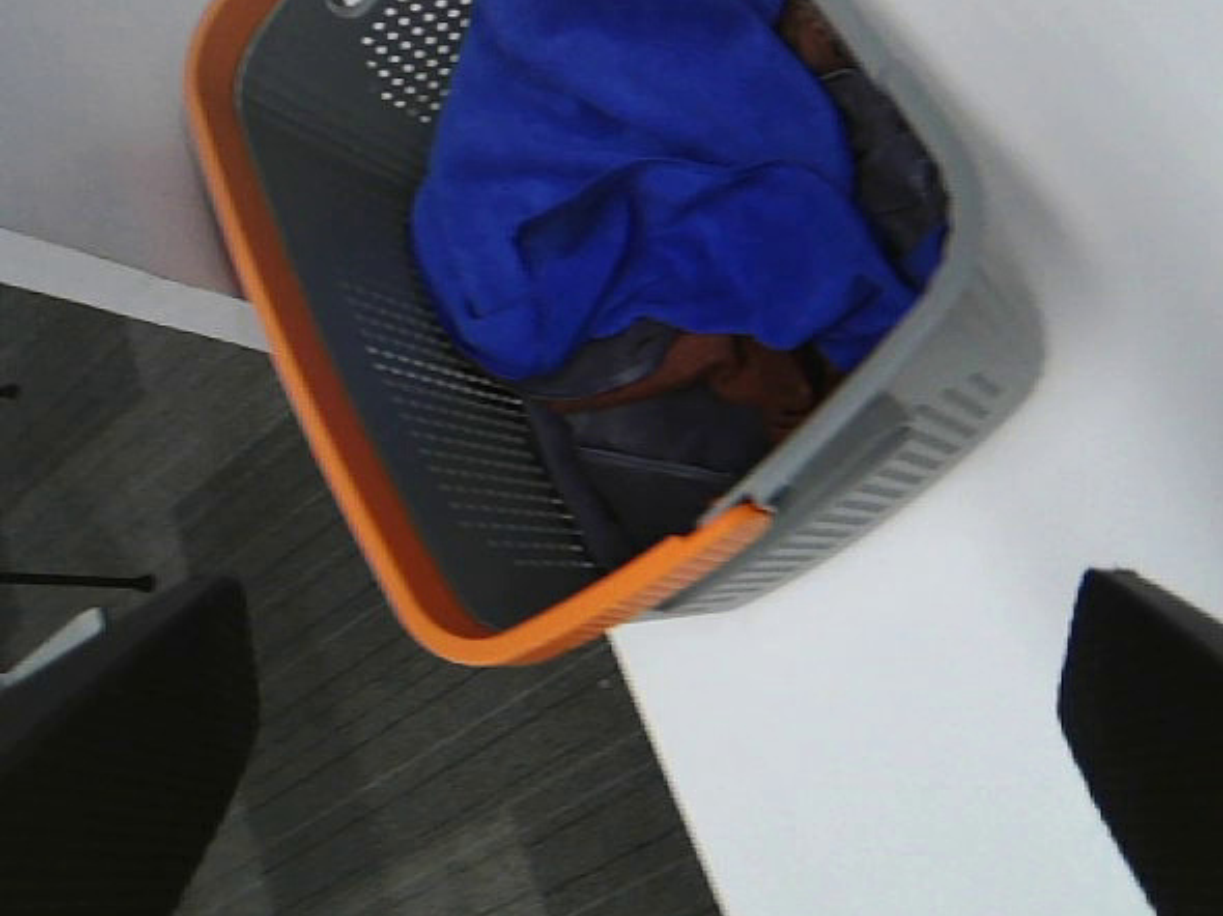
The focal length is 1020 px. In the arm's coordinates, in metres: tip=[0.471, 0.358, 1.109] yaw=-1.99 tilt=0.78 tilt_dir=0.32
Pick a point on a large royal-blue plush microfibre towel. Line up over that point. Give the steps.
Large royal-blue plush microfibre towel: at (645, 158)
Going straight down, the gripper lands at: (1138, 601)
Offset right in the image ≈ -0.186 m
Offset up in the image ≈ 0.202 m
Image right, in the arm's axes = (cos(yaw), sin(yaw)) = (cos(-1.99), sin(-1.99)) = (-0.407, -0.913)
Image up, in the arm's axes = (-sin(yaw), cos(yaw)) = (0.913, -0.407)
Move = offset right · image right + offset up · image up = -0.186 · (-0.407, -0.913) + 0.202 · (0.913, -0.407) = (0.260, 0.088) m
Target = tip + move = (0.471, 0.358) + (0.260, 0.088) = (0.731, 0.446) m
Length of the move = √(0.260² + 0.088²) = 0.274 m
Already lined up (within 0.02 m)? 0.274 ≥ 0.02, so no
